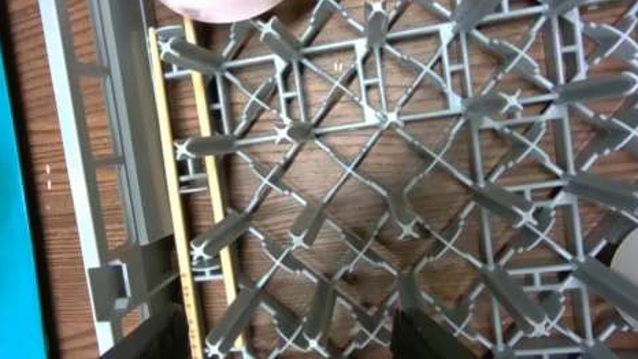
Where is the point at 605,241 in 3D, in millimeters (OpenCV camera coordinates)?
(172, 37, 278)

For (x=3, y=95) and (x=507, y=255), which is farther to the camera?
(x=3, y=95)

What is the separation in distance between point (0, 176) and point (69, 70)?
17.9 centimetres

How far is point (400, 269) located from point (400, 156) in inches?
2.97

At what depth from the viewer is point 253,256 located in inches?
12.43

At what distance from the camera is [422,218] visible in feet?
0.97

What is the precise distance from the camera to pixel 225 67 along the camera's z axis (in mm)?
289

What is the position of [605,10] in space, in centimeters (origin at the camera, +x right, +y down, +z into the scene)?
(17.0, -10.1, 27.1)

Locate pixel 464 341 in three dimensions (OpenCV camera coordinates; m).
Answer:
(0.095, 0.107, 0.302)

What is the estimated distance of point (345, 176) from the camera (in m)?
0.30

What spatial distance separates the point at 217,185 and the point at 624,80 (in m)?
0.23

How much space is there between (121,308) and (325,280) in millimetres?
130

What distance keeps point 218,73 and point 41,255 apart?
209mm

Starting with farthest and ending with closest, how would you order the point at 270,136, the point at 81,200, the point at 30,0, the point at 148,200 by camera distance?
the point at 30,0
the point at 270,136
the point at 148,200
the point at 81,200

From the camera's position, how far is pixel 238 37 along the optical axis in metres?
0.29

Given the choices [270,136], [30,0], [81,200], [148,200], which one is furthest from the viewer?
[30,0]

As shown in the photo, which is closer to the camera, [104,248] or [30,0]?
[104,248]

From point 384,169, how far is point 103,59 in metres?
0.19

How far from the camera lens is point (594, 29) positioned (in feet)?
0.85

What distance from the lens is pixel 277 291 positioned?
318 millimetres

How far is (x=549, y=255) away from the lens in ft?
0.95

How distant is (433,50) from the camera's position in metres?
0.28
